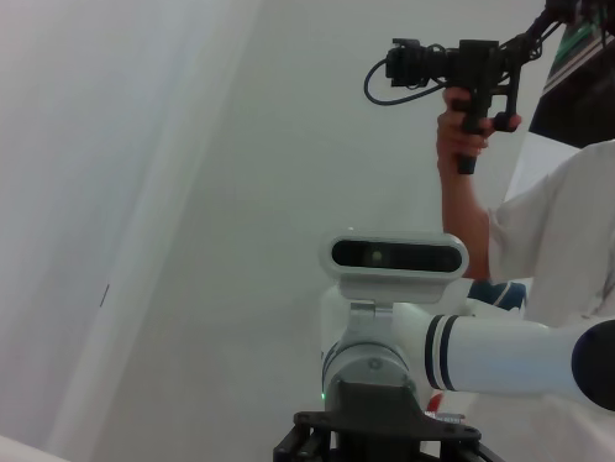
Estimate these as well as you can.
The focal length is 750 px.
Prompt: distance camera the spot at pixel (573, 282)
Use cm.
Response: Somewhere near 97.4 centimeters.

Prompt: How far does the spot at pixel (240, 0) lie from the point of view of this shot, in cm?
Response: Roughly 145.5 centimeters from the viewpoint.

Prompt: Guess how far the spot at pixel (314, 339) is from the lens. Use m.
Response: Roughly 1.610 meters.

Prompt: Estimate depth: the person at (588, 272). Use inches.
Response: 37.8 inches from the camera.

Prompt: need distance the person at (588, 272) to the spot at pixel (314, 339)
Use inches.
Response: About 29.7 inches, straight-line.

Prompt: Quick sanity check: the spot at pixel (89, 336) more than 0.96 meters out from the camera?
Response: Yes.

